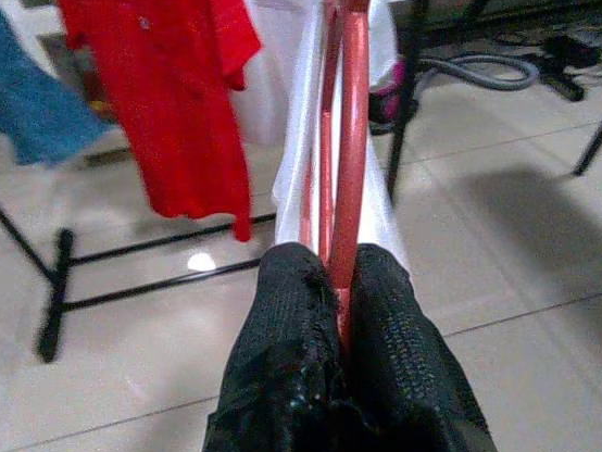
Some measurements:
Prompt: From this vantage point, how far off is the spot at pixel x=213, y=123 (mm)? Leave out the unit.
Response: 692

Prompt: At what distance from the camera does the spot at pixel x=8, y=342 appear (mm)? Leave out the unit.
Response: 957

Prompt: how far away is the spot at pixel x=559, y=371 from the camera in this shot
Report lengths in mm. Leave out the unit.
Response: 842

